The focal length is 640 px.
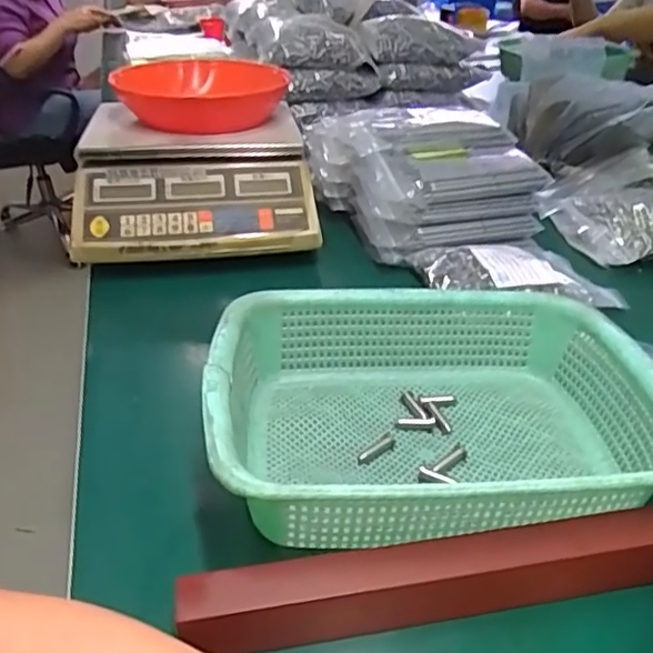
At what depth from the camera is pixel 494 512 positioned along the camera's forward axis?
352 mm

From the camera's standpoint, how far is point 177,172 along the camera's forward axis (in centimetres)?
70.9

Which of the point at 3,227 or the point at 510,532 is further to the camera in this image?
the point at 3,227

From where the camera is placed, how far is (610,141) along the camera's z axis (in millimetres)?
865

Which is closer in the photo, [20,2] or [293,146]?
[293,146]

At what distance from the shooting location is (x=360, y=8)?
114.7 cm

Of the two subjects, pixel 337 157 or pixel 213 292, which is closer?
pixel 213 292

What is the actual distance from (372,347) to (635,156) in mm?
528

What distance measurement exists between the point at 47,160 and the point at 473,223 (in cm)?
180.9

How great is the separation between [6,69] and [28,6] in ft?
0.668

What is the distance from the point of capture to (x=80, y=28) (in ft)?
6.399

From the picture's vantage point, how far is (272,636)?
325 mm

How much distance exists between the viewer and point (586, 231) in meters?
0.738

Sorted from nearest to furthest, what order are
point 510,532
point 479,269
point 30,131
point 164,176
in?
point 510,532 → point 479,269 → point 164,176 → point 30,131

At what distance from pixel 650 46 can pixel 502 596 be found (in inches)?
53.24

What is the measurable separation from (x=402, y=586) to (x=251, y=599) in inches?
3.02

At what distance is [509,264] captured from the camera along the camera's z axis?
2.076 feet

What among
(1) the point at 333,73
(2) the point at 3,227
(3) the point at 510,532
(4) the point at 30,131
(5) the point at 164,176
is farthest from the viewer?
(2) the point at 3,227

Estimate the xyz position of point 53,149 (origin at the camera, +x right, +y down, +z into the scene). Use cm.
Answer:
(-86.4, -56.2, 207.1)

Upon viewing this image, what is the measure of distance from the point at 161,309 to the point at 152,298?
0.027 meters

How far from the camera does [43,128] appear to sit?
2.004 metres

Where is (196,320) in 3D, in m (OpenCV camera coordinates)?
(-0.127, -0.006, 0.626)

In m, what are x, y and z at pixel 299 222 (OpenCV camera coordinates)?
(-0.029, -0.113, 0.698)
